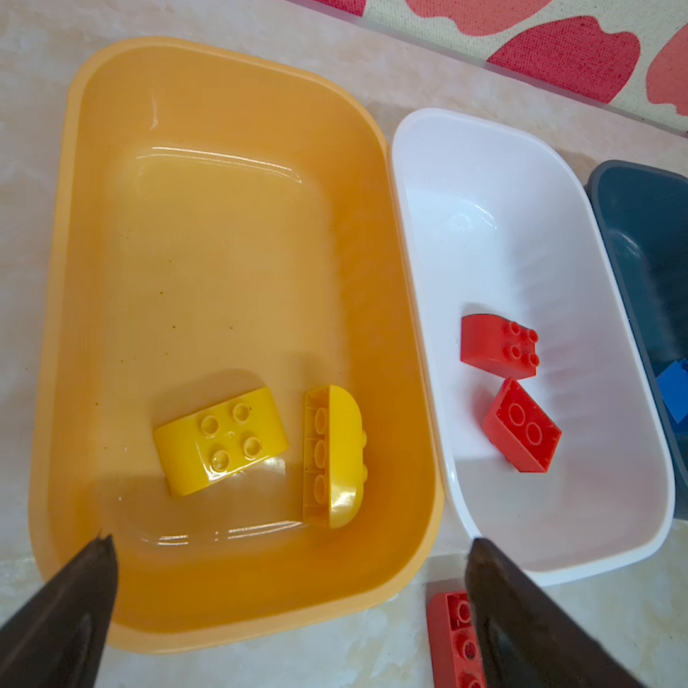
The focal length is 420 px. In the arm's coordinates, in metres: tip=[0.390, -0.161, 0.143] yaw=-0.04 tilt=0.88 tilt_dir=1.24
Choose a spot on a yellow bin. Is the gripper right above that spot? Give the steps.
Yellow bin: pixel (230, 276)
Spot straight below the gripper: (202, 522)
Gap right in the picture: about 0.008 m
Gap up in the picture: about 0.124 m
Picture right, in the arm's axes = (cos(yaw), sin(yaw)) = (cos(-0.04), sin(-0.04)) = (0.999, -0.040)
Picture up, in the arm's axes = (-sin(yaw), cos(yaw)) = (0.040, 0.999)
Move = gap right * picture right + gap up * picture up = 0.008 * (0.999, -0.040) + 0.124 * (0.040, 0.999) = (0.013, 0.124) m
Target = tip + move = (0.390, -0.161) + (0.013, 0.124) = (0.403, -0.037) m
Length of the move = sqrt(0.013^2 + 0.124^2) = 0.125 m
Lined up (within 0.02 m)? 0.125 >= 0.02, so no
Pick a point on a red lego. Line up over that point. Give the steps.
Red lego: pixel (523, 433)
Spot straight below the gripper: (202, 522)
Gap right in the picture: about 0.192 m
Gap up in the picture: about 0.042 m
Picture right, in the arm's axes = (cos(yaw), sin(yaw)) = (cos(-0.04), sin(-0.04)) = (0.999, -0.040)
Picture up, in the arm's axes = (-sin(yaw), cos(yaw)) = (0.040, 0.999)
Move = gap right * picture right + gap up * picture up = 0.192 * (0.999, -0.040) + 0.042 * (0.040, 0.999) = (0.193, 0.034) m
Target = tip + move = (0.390, -0.161) + (0.193, 0.034) = (0.583, -0.127) m
Length of the move = sqrt(0.193^2 + 0.034^2) = 0.196 m
Lined up before the move (within 0.02 m)? 0.196 >= 0.02, so no
